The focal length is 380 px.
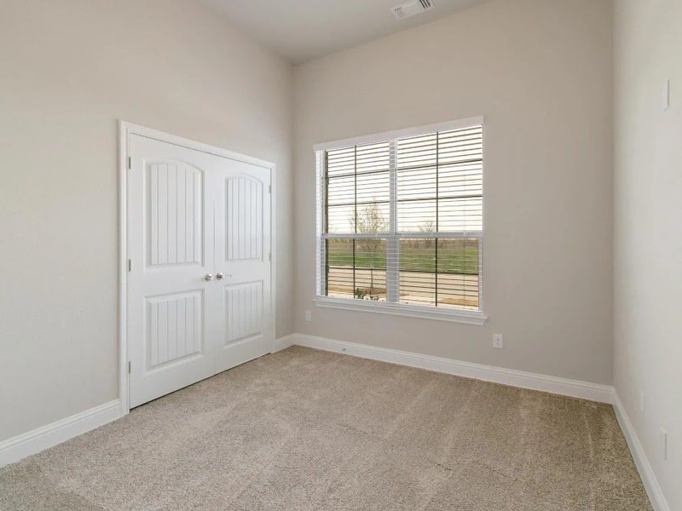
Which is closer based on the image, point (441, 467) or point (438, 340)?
point (441, 467)

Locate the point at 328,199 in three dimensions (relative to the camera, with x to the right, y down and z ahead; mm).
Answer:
(-143, -638, 4318)

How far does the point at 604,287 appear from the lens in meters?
2.89

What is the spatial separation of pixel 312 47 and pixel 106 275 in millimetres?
3057

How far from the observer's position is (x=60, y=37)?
234 cm

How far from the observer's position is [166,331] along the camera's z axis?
9.93 ft

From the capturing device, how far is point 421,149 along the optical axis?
3689 mm

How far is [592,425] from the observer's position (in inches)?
99.6

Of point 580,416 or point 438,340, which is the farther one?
point 438,340

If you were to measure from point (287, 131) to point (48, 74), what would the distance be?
7.94ft

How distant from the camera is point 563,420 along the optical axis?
260cm

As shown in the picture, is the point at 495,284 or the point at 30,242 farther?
the point at 495,284

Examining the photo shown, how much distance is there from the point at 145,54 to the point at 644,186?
339cm

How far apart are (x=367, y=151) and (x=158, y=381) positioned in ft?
9.56

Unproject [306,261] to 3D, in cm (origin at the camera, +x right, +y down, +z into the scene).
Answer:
(-40, 7, 438)

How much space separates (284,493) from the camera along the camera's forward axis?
72.8 inches

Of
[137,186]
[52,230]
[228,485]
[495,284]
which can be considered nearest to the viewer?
[228,485]

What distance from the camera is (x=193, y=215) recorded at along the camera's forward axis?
10.6 ft

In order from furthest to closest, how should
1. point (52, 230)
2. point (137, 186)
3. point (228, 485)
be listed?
point (137, 186), point (52, 230), point (228, 485)

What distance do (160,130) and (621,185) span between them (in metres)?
3.37

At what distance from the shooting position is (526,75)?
125 inches

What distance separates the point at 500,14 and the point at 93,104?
328 centimetres

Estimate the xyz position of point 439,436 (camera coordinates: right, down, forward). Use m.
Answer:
(0.62, 1.14, 2.40)
